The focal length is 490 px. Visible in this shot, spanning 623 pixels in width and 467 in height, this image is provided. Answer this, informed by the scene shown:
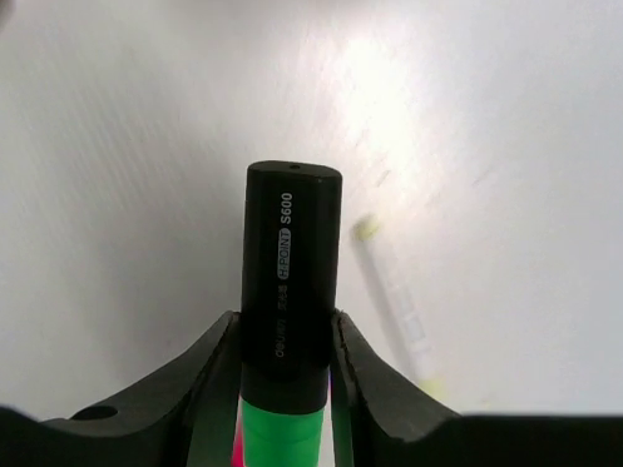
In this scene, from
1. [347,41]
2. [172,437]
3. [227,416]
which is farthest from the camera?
[347,41]

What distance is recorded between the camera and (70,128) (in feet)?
0.807

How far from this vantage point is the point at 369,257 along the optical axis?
0.861 feet

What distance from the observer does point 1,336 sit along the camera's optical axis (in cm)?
25.9

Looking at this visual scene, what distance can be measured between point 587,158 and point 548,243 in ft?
0.160

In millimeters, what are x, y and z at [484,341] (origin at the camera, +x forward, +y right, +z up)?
(275, 98, -61)

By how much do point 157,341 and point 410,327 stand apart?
0.458 feet

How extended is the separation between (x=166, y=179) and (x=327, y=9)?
11.6cm

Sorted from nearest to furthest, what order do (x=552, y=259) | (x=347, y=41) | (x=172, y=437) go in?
1. (x=172, y=437)
2. (x=347, y=41)
3. (x=552, y=259)

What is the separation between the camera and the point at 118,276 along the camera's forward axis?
25.8cm

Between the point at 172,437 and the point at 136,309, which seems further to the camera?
the point at 136,309

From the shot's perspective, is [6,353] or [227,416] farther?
[6,353]

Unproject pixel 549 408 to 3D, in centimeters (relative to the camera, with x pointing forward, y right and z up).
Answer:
(28.4, 14.2, -10.4)

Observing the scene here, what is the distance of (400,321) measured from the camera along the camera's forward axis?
0.882ft

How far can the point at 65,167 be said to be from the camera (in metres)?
0.249

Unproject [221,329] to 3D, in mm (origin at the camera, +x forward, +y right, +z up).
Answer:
(124, -23, -25)

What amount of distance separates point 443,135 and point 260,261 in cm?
15.8

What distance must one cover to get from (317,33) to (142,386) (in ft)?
0.674

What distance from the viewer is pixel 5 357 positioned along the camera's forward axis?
0.261 m

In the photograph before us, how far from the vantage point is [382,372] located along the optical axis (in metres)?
0.094

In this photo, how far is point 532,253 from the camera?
26.9 cm

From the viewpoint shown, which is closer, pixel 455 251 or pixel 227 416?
pixel 227 416

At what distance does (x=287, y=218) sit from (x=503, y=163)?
17.3 cm
